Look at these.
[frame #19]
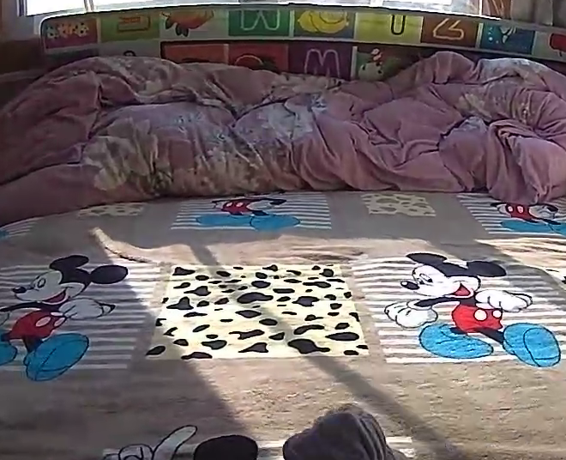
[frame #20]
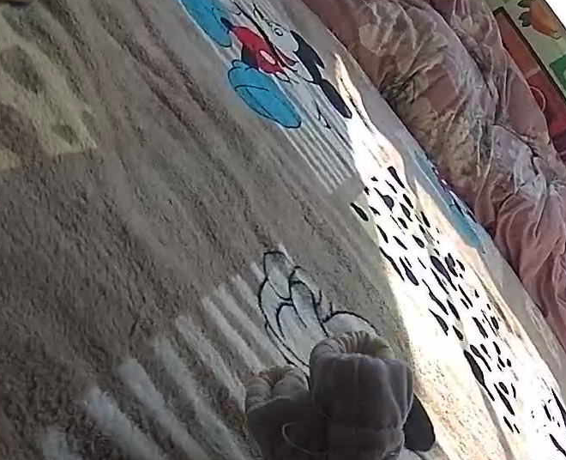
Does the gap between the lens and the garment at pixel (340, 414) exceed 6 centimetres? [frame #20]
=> yes
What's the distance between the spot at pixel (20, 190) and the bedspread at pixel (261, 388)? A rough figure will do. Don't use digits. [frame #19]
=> ninety-two centimetres
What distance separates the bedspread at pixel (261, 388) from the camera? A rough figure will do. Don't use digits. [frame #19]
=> sixty-six centimetres
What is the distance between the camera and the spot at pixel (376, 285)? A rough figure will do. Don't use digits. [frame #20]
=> forty-six centimetres
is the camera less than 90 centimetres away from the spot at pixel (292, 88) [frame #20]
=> yes
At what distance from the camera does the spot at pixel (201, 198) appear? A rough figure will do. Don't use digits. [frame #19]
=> one hundred thirty-eight centimetres
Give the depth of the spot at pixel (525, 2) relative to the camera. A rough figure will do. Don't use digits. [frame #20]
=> one hundred thirty-nine centimetres
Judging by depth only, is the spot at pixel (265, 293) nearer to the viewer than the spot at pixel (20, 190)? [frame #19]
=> yes
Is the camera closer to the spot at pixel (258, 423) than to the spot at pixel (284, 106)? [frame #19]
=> yes
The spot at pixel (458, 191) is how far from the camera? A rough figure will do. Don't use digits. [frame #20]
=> one hundred eighteen centimetres
